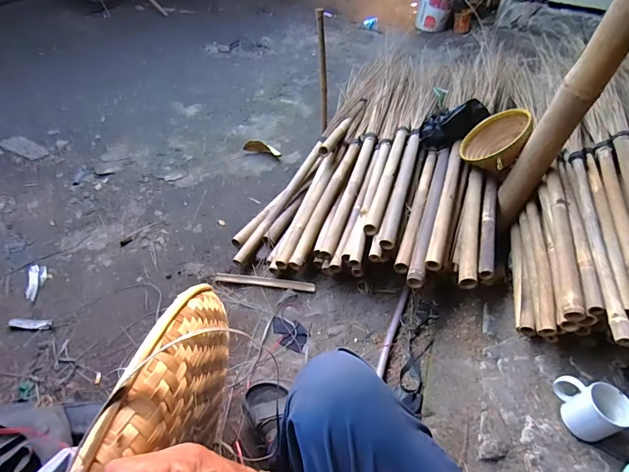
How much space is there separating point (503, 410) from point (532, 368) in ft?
0.426

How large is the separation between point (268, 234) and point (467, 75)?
3.605 ft

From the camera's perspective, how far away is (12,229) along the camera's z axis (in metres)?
1.173

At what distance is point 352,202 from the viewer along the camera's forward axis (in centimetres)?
112.0

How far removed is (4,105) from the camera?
1.686 m

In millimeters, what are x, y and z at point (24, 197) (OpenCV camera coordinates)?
(-1031, -137, 1296)

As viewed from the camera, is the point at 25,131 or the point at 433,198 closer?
the point at 433,198

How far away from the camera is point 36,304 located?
1.000m

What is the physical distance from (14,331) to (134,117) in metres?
1.092

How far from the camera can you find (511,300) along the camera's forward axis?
941mm

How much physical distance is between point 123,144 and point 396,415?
62.28 inches

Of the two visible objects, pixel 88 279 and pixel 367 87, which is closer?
pixel 88 279

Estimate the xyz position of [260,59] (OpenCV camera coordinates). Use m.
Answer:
(-0.331, -1.076, 2.219)

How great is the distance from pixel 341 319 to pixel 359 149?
61.3cm

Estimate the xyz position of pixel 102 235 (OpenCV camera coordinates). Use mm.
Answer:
(-704, -1, 1207)

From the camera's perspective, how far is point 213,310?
19.43 inches

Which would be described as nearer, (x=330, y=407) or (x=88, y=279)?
(x=330, y=407)

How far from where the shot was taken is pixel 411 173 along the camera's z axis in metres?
1.106

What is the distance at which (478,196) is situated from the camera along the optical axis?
1037 millimetres

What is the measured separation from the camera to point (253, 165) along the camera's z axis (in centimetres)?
150.0

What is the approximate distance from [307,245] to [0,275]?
2.923ft

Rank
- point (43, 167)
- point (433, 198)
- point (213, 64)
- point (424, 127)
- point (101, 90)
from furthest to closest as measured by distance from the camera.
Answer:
point (213, 64) > point (101, 90) > point (43, 167) > point (424, 127) > point (433, 198)

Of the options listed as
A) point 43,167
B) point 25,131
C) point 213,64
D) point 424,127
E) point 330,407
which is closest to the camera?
point 330,407
